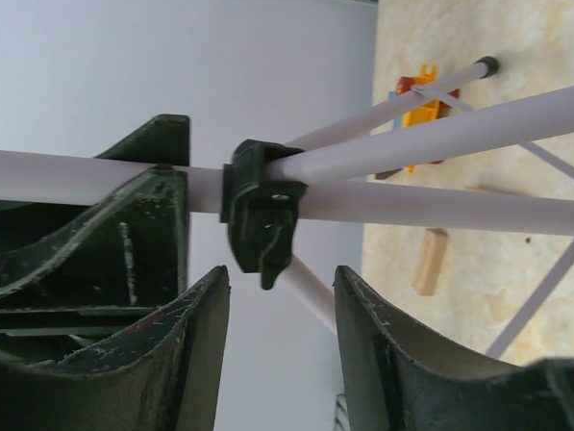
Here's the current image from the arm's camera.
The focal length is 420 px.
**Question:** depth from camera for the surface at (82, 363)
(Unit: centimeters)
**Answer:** About 6.7 centimeters.

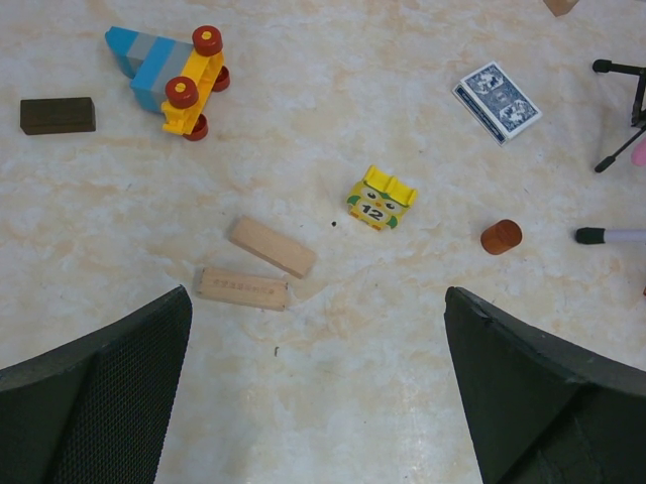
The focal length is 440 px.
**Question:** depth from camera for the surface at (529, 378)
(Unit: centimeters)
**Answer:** About 9.0 centimeters.

